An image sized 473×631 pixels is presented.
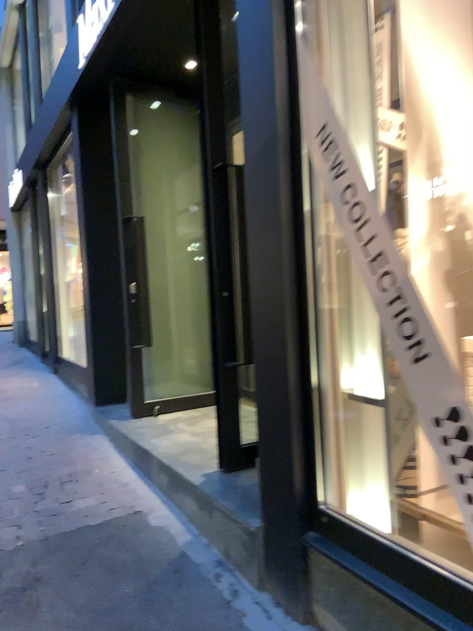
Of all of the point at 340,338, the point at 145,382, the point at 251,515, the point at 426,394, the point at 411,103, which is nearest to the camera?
the point at 426,394

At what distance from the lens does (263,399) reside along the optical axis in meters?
1.90

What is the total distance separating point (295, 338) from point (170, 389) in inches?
105

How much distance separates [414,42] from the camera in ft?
7.16

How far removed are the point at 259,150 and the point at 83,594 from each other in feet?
6.00

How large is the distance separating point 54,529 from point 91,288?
246 cm

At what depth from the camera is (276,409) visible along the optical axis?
1.88 meters

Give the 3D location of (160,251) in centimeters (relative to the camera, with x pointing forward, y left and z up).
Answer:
(432, 62, 47)

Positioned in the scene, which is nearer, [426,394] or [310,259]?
[426,394]

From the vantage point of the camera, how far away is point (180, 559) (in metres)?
2.23

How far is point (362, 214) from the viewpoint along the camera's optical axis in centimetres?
159

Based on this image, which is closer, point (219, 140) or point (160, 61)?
point (219, 140)

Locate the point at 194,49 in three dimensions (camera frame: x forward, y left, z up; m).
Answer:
(3.06, 0.24, 1.51)

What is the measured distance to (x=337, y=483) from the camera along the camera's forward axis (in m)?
1.90

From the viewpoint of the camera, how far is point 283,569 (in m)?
1.91

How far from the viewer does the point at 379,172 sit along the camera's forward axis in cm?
238

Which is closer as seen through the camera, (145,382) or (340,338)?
(340,338)

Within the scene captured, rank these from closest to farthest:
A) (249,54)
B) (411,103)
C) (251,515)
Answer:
(249,54) → (251,515) → (411,103)

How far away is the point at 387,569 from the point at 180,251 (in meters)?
3.22

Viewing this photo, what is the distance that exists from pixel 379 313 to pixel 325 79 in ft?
3.28

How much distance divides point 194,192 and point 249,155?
2.58 meters

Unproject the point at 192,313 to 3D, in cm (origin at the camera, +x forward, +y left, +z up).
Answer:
(434, 36, -4)

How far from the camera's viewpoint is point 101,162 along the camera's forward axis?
455 centimetres
